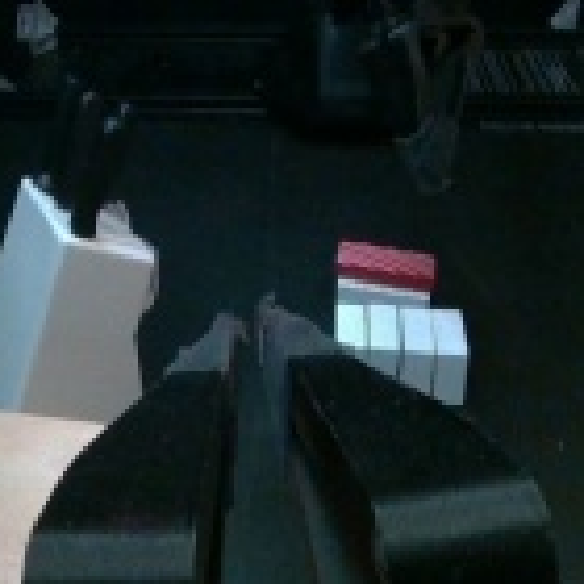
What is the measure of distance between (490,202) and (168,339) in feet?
0.988

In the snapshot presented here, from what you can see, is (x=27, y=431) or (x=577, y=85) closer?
(x=27, y=431)

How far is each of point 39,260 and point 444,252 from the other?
327 millimetres

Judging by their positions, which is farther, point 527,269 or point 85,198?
point 527,269

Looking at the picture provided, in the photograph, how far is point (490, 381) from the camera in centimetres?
45.8

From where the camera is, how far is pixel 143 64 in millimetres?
777

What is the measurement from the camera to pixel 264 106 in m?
0.700

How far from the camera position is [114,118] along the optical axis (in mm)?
337

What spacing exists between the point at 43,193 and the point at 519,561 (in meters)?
0.342

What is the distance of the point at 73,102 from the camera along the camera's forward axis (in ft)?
1.154

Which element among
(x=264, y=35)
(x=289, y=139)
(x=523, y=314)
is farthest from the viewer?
(x=264, y=35)

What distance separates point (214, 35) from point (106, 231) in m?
0.497

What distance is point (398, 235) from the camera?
56.0cm

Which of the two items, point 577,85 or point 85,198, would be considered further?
point 577,85

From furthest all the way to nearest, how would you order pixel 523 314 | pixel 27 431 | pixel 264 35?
pixel 264 35 → pixel 523 314 → pixel 27 431

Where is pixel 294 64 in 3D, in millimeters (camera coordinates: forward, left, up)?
(698, -2, 184)

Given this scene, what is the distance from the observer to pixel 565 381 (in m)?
0.459

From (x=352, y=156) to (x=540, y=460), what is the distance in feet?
0.983

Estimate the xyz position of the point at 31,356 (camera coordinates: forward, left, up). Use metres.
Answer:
(0.346, 0.141, -0.026)

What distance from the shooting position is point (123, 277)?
0.365m

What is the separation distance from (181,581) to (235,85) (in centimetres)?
69.8

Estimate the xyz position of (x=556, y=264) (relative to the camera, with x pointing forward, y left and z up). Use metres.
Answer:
(0.538, -0.210, 0.017)

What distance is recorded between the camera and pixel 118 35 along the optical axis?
32.30 inches
